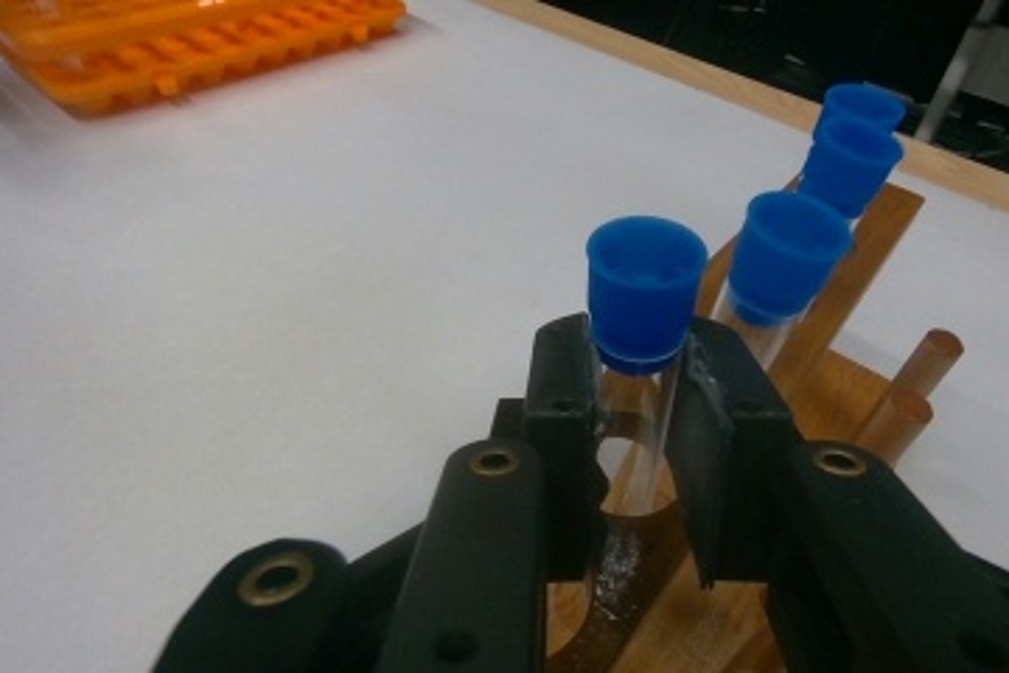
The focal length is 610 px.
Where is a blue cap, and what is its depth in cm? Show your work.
Location: (648, 253)
Endpoints: (646, 217), (646, 371)
Span in pixels = 371 - 217 = 154 px
Physical span: about 1.8 cm
Distance = focal length * physical span / span in pixels = 610 * 1.8 / 154 = 7.1 cm
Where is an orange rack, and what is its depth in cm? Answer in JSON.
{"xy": [110, 54], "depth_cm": 34.5}
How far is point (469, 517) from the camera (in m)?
0.06
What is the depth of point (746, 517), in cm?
7.6
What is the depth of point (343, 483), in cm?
19.6
